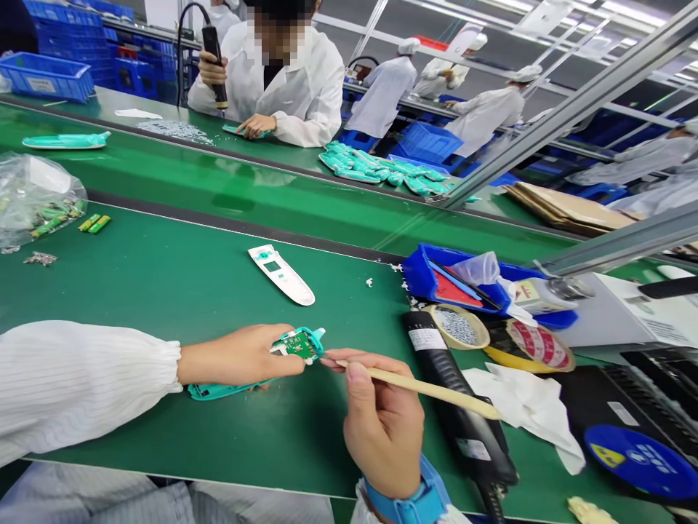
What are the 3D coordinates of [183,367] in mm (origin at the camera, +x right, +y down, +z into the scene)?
(-116, 106, 140)

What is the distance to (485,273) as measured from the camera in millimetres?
428

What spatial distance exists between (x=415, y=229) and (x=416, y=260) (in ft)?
1.314

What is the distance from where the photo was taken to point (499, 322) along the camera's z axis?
435 mm

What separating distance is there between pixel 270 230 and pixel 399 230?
504 millimetres

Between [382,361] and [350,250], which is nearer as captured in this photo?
[382,361]

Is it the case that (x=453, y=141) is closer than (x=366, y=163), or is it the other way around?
(x=366, y=163)

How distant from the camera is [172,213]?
296mm

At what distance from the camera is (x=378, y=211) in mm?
771

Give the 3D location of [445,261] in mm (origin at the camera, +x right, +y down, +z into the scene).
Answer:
(146, -3, 473)

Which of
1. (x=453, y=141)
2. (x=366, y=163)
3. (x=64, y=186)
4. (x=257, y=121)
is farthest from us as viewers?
(x=453, y=141)

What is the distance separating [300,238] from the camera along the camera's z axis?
387mm

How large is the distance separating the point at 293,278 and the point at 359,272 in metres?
0.127

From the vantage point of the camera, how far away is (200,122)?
62.4cm

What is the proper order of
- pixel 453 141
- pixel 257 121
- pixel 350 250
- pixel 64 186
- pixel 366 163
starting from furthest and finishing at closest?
pixel 453 141 → pixel 366 163 → pixel 257 121 → pixel 350 250 → pixel 64 186

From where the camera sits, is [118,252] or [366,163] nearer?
[118,252]

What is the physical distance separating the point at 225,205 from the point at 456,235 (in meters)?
0.803

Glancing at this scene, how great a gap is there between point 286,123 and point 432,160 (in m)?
2.649

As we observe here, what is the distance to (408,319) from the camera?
0.366 metres

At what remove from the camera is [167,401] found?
173 millimetres

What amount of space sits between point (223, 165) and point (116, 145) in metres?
0.556

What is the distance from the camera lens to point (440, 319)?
42.6cm

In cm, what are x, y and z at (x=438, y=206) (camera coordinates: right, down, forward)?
(22.9, -20.7, 79.4)
